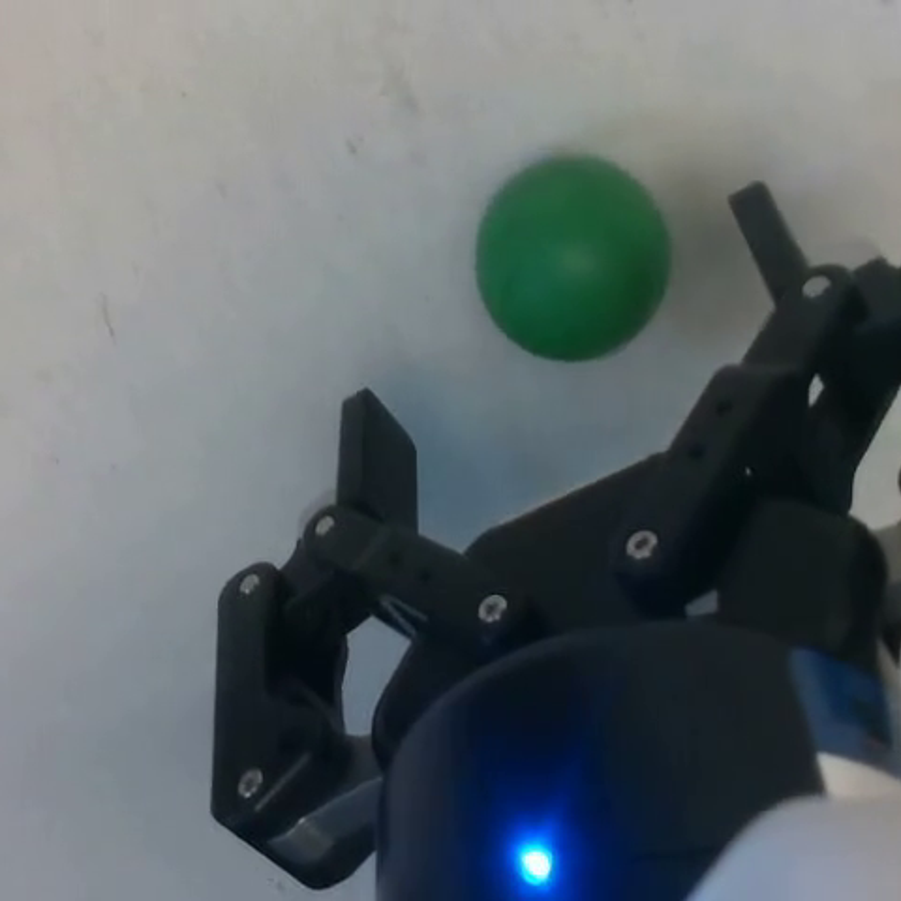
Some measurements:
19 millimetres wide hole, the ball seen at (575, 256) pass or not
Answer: no
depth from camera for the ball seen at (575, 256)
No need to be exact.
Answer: roughly 23 centimetres
